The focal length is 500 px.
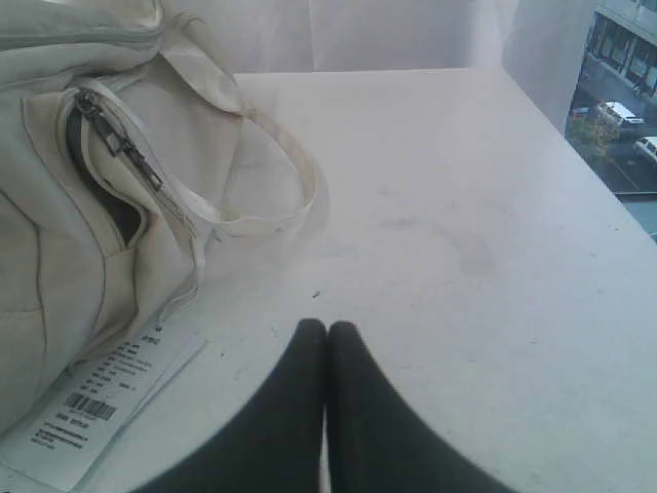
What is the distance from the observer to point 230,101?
1.575ft

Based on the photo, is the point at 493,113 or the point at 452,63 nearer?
the point at 493,113

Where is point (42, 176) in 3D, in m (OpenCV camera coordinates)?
(-0.145, -0.024, 0.260)

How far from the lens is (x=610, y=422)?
0.892ft

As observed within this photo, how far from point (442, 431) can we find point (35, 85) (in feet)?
0.898

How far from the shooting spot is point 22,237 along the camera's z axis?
0.268 meters

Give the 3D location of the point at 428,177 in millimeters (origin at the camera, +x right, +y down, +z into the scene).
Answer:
(95, -44, 477)

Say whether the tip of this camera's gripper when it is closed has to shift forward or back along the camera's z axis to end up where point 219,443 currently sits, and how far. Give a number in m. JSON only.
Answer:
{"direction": "back", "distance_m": 0.051}

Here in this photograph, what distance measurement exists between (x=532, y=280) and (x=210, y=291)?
22.8 centimetres

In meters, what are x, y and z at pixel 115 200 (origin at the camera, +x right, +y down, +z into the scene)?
(-0.127, -0.014, 0.305)

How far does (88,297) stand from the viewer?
28.5 cm

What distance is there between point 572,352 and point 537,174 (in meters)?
0.212

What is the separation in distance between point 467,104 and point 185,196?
394mm

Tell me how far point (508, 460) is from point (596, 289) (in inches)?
6.05

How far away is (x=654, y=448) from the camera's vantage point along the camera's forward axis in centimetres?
25.9

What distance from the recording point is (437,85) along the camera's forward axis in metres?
0.654

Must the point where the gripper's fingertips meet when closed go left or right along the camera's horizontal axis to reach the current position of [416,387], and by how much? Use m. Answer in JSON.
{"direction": "right", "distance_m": 0.052}

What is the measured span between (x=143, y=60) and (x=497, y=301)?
1.005ft

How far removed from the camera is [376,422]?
0.076 meters

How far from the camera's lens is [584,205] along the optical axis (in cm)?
43.2

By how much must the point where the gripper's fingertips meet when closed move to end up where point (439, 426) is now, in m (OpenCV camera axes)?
(0.061, 0.077, 0.153)

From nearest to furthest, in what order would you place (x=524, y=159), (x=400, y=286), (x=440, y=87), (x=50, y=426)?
(x=50, y=426), (x=400, y=286), (x=524, y=159), (x=440, y=87)

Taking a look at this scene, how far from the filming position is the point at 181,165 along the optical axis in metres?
0.398

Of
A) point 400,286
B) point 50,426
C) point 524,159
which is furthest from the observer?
point 524,159

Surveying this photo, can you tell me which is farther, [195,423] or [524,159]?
[524,159]

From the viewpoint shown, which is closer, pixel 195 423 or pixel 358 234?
pixel 195 423

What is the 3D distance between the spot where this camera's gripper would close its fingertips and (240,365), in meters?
0.203
